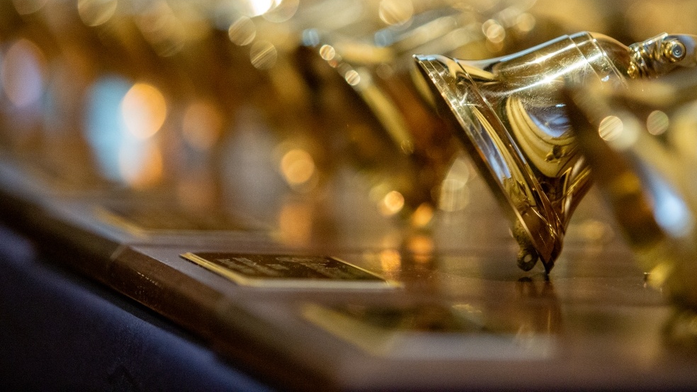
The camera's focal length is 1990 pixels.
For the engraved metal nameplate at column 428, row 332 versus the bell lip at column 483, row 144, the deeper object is the bell lip.
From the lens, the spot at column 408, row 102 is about 0.828 m away.
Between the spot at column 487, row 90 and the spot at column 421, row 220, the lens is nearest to the spot at column 487, row 90.
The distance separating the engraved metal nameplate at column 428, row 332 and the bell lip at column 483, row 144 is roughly 0.118 m.
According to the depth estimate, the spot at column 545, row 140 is 0.664 m from the camera.
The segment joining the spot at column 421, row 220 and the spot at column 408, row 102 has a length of 0.060 m.
